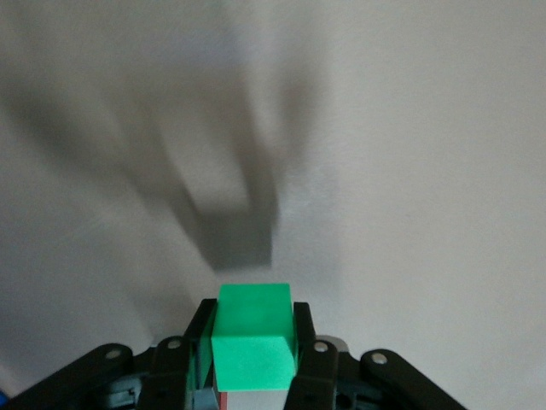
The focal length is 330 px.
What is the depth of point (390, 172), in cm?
16.8
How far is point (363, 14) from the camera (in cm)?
12.7
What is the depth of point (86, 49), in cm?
12.4
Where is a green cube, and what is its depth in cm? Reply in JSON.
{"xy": [252, 333], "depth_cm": 13.0}
